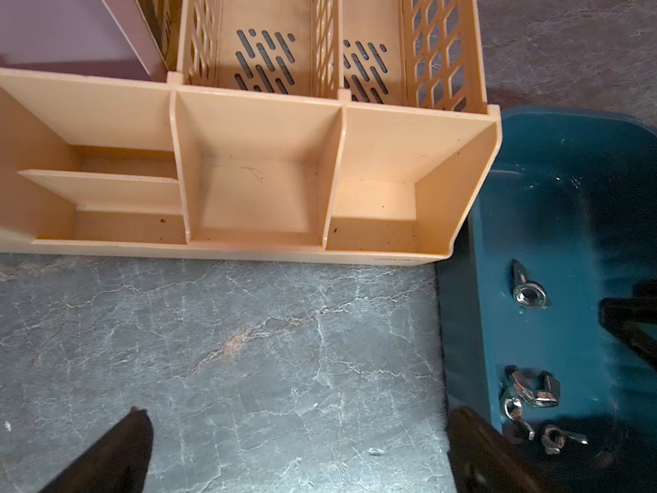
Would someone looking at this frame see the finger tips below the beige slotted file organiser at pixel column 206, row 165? yes
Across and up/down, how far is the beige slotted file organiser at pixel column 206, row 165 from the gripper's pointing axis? left 6.0 centimetres, up 4.2 centimetres
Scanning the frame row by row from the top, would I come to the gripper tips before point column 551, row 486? yes
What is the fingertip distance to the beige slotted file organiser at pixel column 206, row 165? 15.7 centimetres
